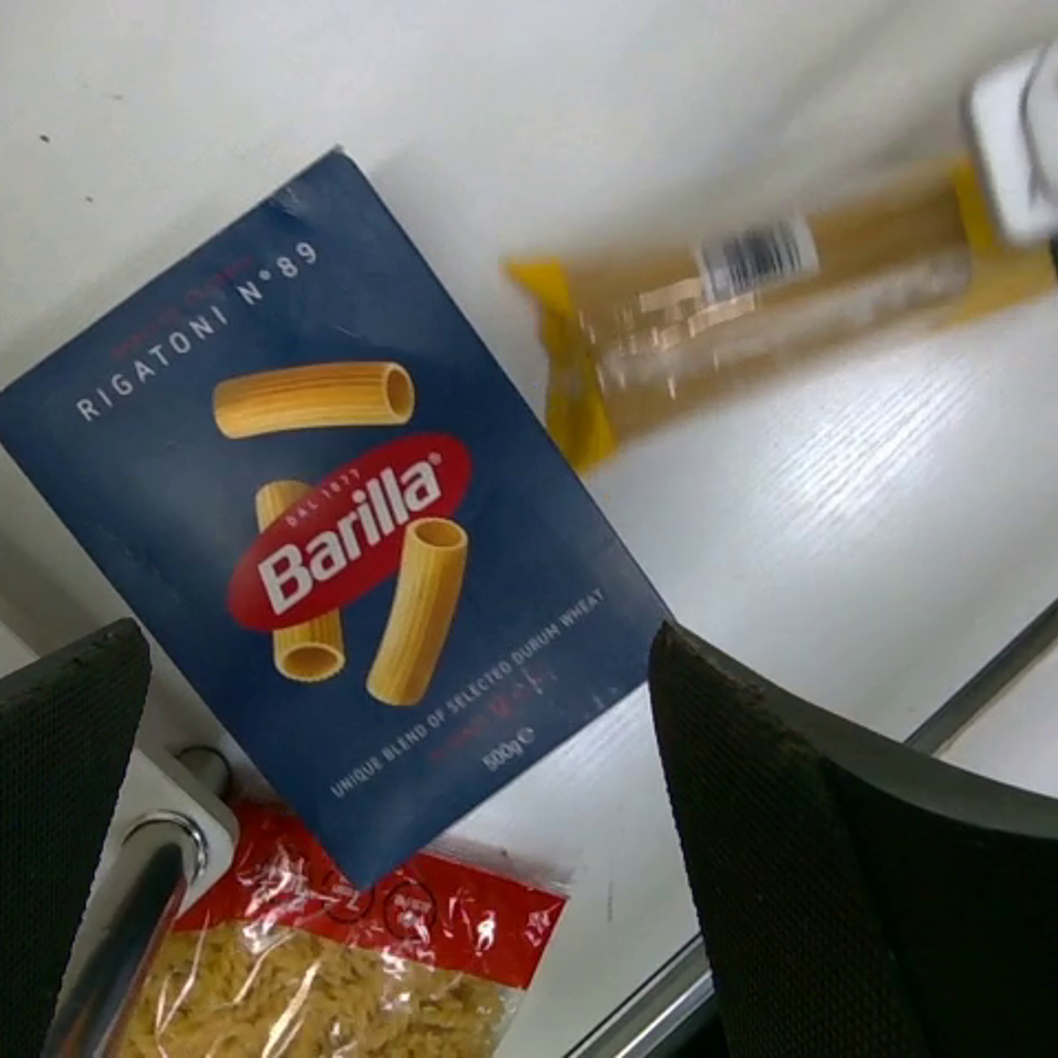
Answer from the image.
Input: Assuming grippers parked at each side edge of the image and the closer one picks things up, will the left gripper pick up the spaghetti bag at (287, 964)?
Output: Yes
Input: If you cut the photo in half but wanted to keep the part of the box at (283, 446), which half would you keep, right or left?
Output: Left
